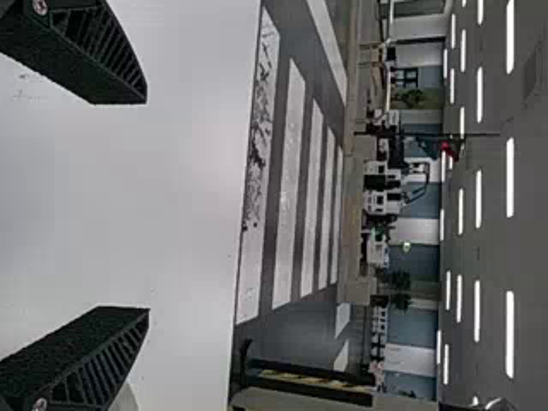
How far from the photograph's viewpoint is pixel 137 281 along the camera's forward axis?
380 millimetres

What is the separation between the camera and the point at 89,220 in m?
0.319

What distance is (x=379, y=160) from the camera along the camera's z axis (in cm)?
915.4

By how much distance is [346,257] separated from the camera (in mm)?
6867

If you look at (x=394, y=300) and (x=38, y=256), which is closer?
(x=38, y=256)

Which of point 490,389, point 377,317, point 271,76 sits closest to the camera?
point 271,76

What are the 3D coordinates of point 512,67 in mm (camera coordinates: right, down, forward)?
(3903, -2257, 5886)

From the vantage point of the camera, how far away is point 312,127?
167.69 inches

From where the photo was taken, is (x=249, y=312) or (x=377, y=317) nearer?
(x=249, y=312)

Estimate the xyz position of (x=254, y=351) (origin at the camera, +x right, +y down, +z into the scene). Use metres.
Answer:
(-0.144, 1.086, 2.762)

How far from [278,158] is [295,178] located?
1.829 ft

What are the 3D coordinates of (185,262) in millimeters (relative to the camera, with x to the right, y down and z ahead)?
(-108, 71, 463)

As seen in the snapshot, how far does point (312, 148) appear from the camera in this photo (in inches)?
169.42

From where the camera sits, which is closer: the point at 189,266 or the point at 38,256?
the point at 38,256

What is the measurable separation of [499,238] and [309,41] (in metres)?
4.884

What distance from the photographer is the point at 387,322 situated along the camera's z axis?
45.170 feet

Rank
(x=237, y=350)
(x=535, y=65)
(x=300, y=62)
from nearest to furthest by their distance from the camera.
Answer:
1. (x=237, y=350)
2. (x=300, y=62)
3. (x=535, y=65)

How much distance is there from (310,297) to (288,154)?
195.9 cm

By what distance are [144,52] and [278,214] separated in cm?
284.1

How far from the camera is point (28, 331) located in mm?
269

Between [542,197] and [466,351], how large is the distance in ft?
17.852

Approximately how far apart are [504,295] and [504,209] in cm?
141.4

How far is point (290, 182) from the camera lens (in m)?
3.501
